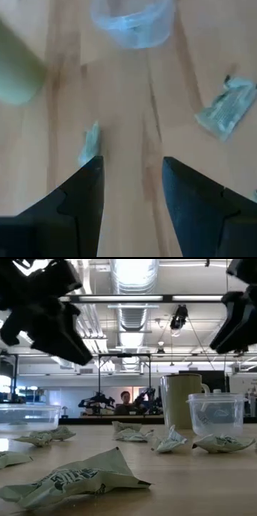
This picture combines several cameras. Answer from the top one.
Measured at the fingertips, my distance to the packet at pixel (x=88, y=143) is 147 mm.
